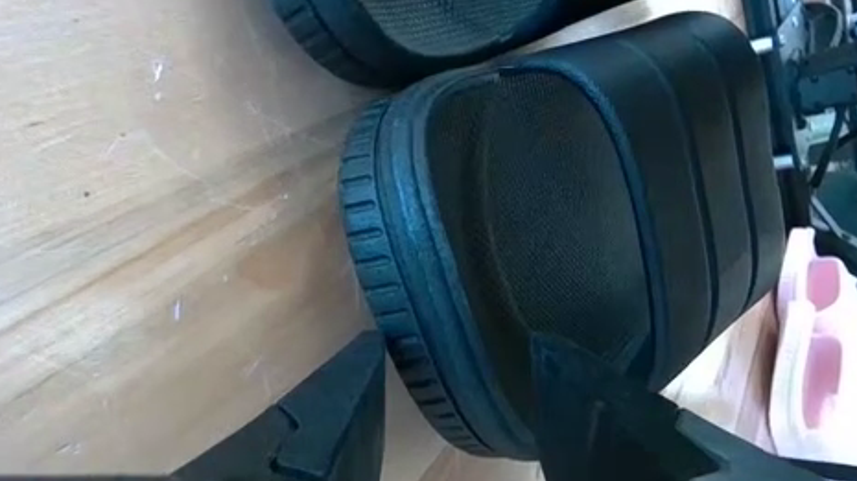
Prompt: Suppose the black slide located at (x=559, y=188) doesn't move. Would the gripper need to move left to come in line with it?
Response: No

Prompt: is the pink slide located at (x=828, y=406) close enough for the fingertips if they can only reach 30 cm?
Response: No

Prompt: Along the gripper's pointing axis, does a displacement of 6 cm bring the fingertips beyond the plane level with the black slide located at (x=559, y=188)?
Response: Yes

